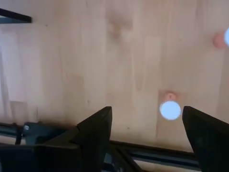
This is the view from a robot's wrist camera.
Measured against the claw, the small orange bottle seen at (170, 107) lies right.
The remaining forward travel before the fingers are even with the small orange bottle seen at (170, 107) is 3 inches.
